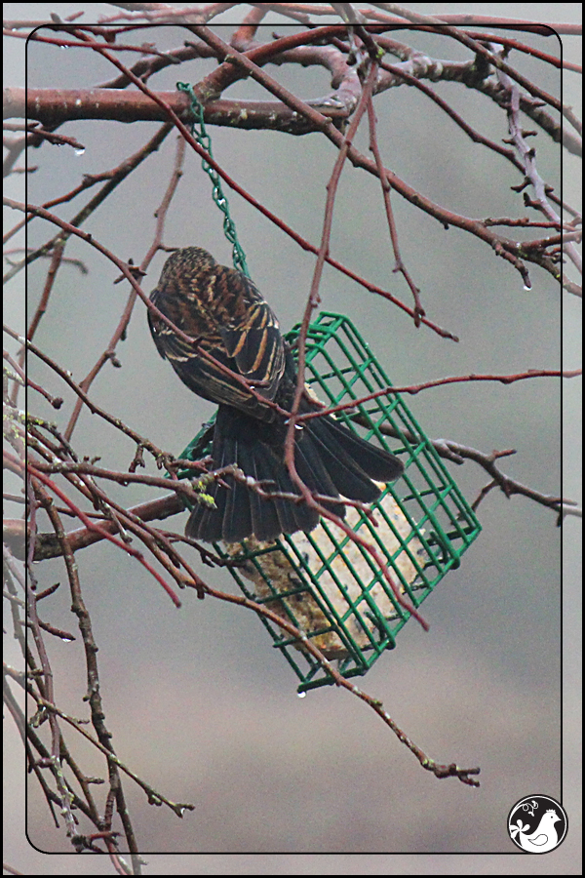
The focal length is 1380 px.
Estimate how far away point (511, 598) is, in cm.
78.0
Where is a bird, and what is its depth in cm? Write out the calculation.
Position in the image: (248, 414)
Endpoints: (175, 253), (315, 525)
Span in pixels = √((315 − 175)² + (525 − 253)²) = 306 px
Actual span ≈ 15.2 cm
Depth = focal length × actual span ÷ span in pixels = 1380 × 15.2 ÷ 306 = 68.5 cm
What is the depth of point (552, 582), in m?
0.752
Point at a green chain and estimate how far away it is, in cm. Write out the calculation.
Position in the image: (214, 178)
Endpoints: (184, 82), (247, 275)
Span in pixels = √((247 − 184)² + (275 − 82)²) = 203 px
Actual span ≈ 9.8 cm
Depth = focal length × actual span ÷ span in pixels = 1380 × 9.8 ÷ 203 = 66.6 cm
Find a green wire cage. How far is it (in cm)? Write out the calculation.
Position in the image: (335, 560)
Endpoints: (330, 683), (353, 326)
Span in pixels = √((353 − 330)² + (683 − 326)²) = 358 px
Actual span ≈ 17.5 cm
Depth = focal length × actual span ÷ span in pixels = 1380 × 17.5 ÷ 358 = 67.5 cm
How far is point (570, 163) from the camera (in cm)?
73.4
